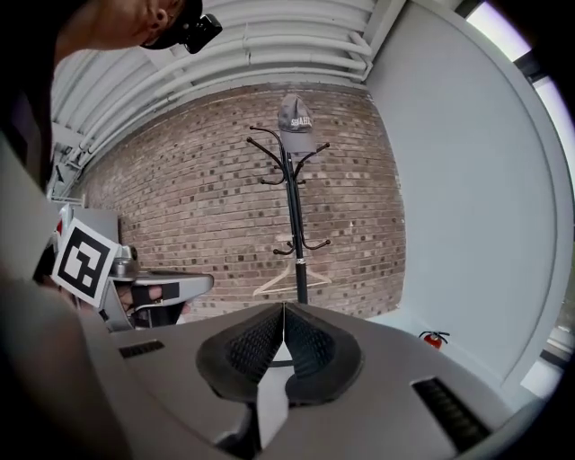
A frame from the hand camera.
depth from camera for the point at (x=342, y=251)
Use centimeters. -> Approximately 93.5 cm
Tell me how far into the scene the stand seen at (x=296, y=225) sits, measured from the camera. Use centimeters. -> Approximately 61.5 cm
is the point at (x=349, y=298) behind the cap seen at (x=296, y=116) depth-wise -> Yes
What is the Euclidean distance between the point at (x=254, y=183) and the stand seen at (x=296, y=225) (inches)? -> Approximately 19.8 in
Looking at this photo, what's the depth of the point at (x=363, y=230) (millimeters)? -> Approximately 936 mm
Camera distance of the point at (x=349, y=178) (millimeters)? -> Approximately 924 mm
